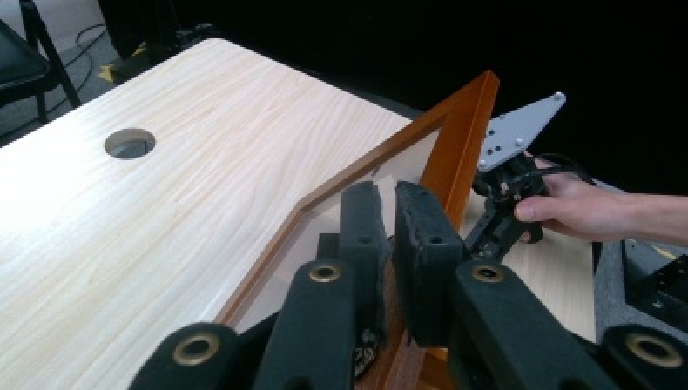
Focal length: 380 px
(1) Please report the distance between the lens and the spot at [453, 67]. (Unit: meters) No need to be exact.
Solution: 0.83
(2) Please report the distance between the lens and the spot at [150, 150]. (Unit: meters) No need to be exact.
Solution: 0.41
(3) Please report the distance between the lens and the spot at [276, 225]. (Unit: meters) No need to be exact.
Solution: 0.38
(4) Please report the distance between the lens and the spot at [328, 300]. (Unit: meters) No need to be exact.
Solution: 0.06
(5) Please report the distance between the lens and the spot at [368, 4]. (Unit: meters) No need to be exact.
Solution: 0.86
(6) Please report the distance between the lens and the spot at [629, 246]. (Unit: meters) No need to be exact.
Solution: 1.49
